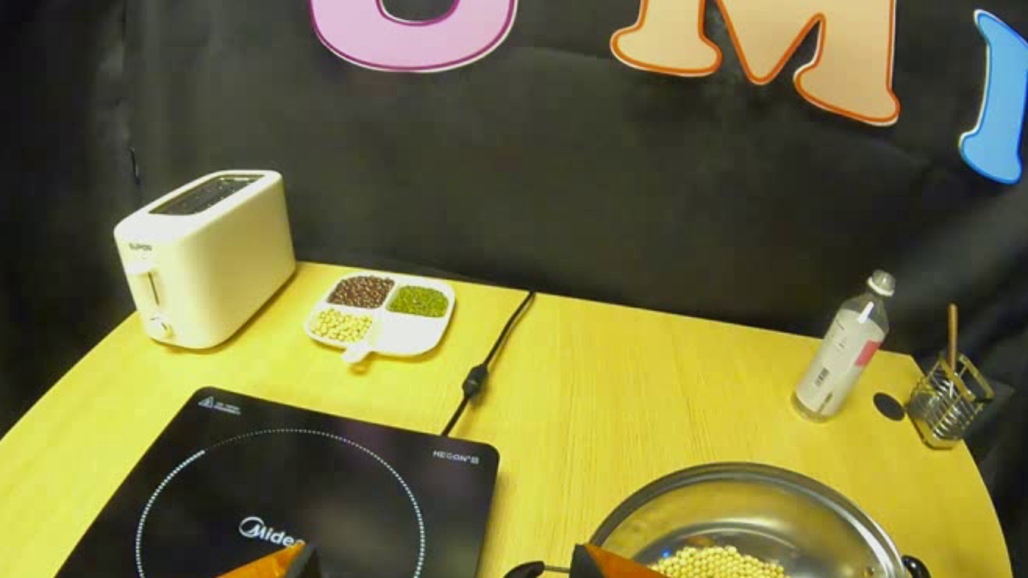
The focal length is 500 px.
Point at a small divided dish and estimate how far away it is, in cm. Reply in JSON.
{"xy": [374, 305], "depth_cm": 58.2}
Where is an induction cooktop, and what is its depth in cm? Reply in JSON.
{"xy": [263, 477], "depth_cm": 32.6}
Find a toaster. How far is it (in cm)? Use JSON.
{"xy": [207, 242], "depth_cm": 43.6}
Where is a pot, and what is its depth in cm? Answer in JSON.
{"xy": [755, 508], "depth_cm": 30.8}
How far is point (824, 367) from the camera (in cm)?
40.6
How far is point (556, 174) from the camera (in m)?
0.52
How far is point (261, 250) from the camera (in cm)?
53.6
